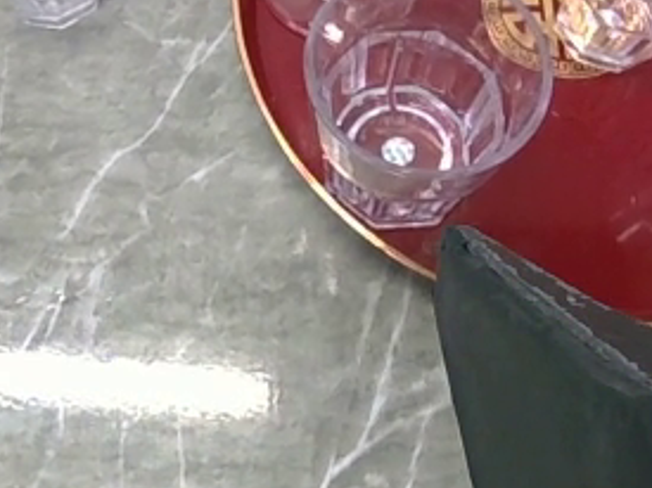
point (x=525, y=415) observed depth - 11 centimetres
spatial distance point (x=233, y=107) to point (x=245, y=392) - 12 centimetres
point (x=245, y=392) range from camera - 38 centimetres
real distance point (x=69, y=230) to point (x=525, y=415) - 31 centimetres
real distance point (x=574, y=8) to point (x=411, y=174) - 15 centimetres
point (x=233, y=107)-point (x=411, y=174) closer to camera - Point (x=411, y=174)
